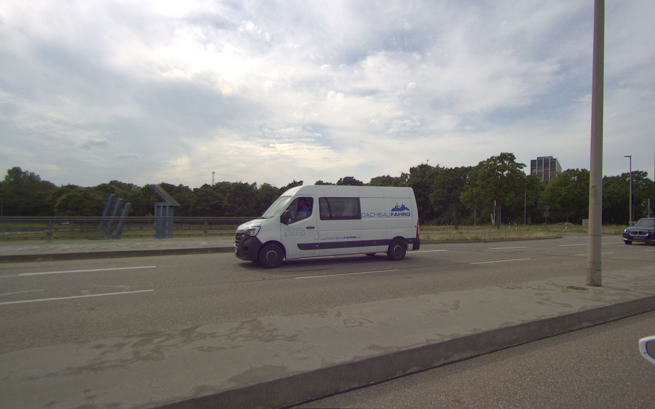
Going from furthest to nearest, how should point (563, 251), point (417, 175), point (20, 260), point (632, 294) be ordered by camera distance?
point (417, 175)
point (563, 251)
point (20, 260)
point (632, 294)

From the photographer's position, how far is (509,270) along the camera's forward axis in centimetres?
871

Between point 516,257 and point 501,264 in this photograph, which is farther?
point 516,257

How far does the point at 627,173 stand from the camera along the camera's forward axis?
227 ft

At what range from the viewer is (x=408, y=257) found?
1131 cm

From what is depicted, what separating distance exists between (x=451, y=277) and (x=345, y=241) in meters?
3.66

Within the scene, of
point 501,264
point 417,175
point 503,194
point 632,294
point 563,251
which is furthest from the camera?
point 417,175

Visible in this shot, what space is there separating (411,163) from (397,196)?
5979 centimetres

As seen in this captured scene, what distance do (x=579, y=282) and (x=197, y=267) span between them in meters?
8.86

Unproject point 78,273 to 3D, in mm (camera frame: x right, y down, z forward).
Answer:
(-6229, 1577, 8308)

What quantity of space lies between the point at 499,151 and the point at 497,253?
40135 millimetres

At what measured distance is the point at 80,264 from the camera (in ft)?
31.8

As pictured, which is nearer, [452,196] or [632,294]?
[632,294]

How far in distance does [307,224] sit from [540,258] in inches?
306

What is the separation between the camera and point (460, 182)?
58.9 metres

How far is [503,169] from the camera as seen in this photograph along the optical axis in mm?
46216

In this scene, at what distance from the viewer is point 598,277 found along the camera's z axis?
258 inches

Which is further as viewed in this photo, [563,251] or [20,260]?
[563,251]

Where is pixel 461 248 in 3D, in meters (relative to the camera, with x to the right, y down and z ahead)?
(5.70, 1.74, 14.54)

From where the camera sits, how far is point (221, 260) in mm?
10809

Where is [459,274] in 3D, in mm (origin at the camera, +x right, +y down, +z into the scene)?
(3083, 1549, 8006)

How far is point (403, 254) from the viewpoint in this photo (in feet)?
41.1

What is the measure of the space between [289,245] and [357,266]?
2.04 m
